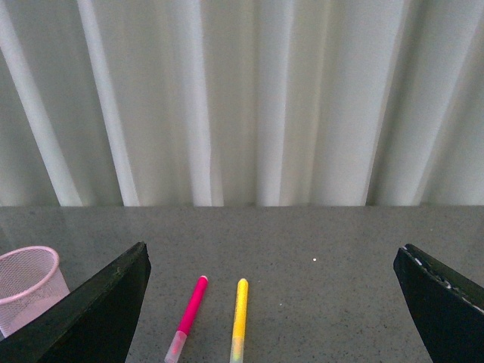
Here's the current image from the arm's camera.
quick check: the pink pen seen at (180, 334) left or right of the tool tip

left

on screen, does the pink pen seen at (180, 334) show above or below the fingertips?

below

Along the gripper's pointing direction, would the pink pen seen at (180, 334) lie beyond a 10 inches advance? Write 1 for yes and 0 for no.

0

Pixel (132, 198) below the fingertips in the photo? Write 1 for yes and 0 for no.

0

